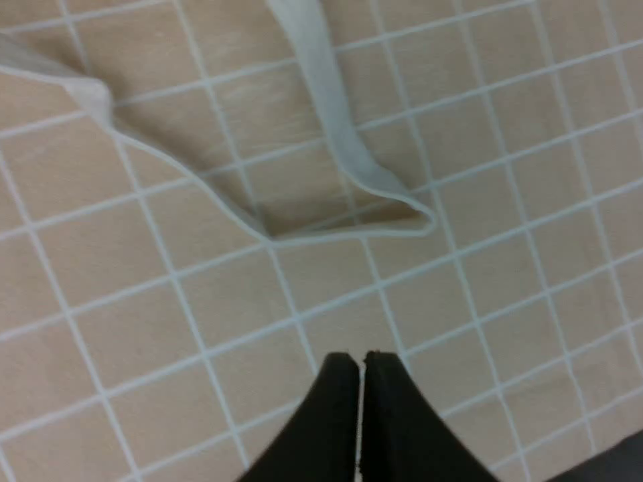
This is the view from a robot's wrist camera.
estimated depth of pixel [203, 369] (meters) = 0.294
distance between pixel [270, 134] and pixel [477, 218] (meters) = 0.125
line length pixel [351, 130] to pixel [203, 369] (meters) = 0.139
camera range to pixel [270, 134] (meters) = 0.307
pixel [635, 367] camera distance (meters) = 0.367
deeper object, pixel [17, 56] vs pixel [477, 218] = pixel [477, 218]
